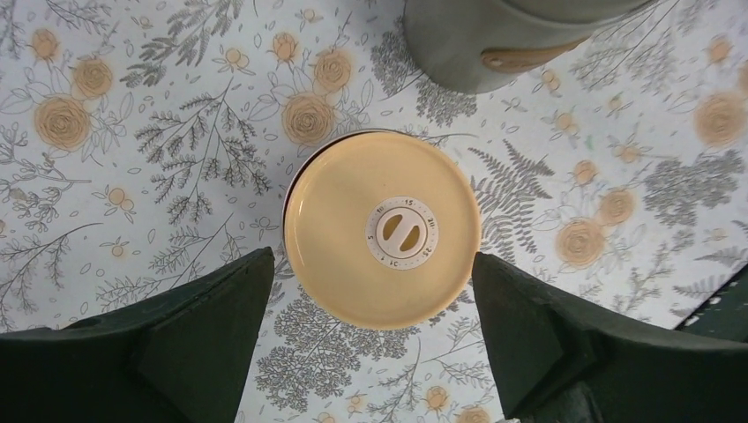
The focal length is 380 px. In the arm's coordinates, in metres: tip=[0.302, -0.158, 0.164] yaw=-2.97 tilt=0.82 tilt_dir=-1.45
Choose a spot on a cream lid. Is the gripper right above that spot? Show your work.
Cream lid: pixel (381, 229)
Spot straight below the gripper: (366, 239)
Gap right in the image ≈ 0.008 m
Gap up in the image ≈ 0.007 m
Image right, in the arm's axes = (cos(yaw), sin(yaw)) = (cos(-2.97), sin(-2.97)) = (-0.985, -0.171)
Image up, in the arm's axes = (-sin(yaw), cos(yaw)) = (0.171, -0.985)
Move = gap right * image right + gap up * image up = 0.008 * (-0.985, -0.171) + 0.007 * (0.171, -0.985) = (-0.007, -0.008) m
New position = tip + move = (0.302, -0.158) + (-0.007, -0.008) = (0.295, -0.166) m
Distance to move = sqrt((-0.007)^2 + (-0.008)^2) = 0.011 m
Lined up (within 0.02 m)? 0.011 < 0.02, so yes
